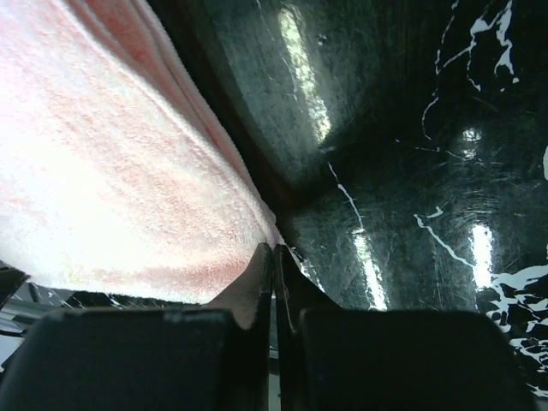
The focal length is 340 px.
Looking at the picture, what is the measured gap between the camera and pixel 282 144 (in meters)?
0.133

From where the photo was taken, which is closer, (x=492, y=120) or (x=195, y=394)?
(x=195, y=394)

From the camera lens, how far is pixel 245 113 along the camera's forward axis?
0.131 metres

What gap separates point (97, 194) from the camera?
7.85 inches

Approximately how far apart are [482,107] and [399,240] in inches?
2.40

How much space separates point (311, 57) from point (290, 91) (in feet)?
0.045

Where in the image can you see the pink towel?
(104,171)

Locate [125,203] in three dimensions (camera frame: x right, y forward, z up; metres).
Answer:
(-0.088, 0.193, 0.003)

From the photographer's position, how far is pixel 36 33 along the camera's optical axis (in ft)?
0.443

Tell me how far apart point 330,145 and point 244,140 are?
3.7cm

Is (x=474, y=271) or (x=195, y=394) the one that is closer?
(x=195, y=394)

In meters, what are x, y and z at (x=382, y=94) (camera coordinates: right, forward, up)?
(0.033, 0.106, 0.037)

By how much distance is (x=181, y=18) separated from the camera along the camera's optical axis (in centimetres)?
11.7

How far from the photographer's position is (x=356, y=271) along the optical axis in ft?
0.532

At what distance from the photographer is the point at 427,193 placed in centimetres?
12.2

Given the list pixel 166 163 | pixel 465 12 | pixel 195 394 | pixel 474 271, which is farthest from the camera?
pixel 166 163

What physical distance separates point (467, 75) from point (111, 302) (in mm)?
341

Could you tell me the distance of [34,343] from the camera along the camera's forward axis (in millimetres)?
33
